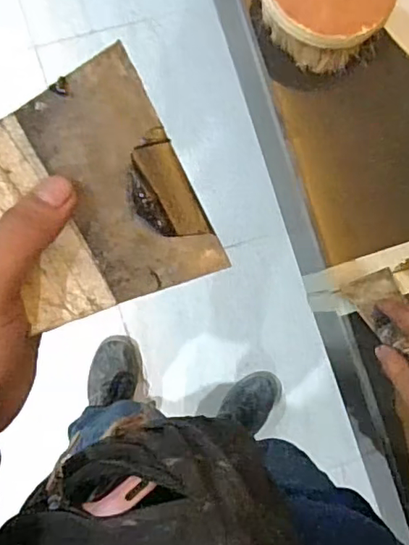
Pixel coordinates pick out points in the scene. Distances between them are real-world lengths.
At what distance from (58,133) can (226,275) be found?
1165 millimetres

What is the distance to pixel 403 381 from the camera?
46.0cm

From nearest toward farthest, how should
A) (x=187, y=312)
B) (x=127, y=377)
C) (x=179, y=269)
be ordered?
(x=179, y=269) < (x=127, y=377) < (x=187, y=312)

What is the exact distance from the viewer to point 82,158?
254 mm

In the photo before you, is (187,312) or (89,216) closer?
(89,216)

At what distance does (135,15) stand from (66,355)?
2.928ft

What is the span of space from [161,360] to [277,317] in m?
0.31

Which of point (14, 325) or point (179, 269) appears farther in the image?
point (179, 269)

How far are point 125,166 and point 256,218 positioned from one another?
1.16 metres

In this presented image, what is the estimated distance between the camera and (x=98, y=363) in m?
1.31

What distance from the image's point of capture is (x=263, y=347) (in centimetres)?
138.3

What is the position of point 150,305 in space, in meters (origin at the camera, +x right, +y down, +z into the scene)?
(-0.135, 0.087, 1.418)

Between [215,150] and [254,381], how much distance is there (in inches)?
24.29

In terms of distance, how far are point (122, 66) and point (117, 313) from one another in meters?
1.19

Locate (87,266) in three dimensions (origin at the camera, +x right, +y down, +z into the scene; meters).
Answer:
(-0.053, -0.002, 0.259)

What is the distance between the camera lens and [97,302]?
0.26 metres

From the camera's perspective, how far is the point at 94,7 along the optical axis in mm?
1460

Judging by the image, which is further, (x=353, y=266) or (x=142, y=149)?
(x=353, y=266)

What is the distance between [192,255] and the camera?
0.27m

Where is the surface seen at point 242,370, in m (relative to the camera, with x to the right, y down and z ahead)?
(0.098, 0.251, 1.377)

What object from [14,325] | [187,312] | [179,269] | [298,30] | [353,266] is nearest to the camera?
[14,325]

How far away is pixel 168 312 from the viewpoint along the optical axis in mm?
1415

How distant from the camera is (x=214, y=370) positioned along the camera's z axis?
53.93 inches
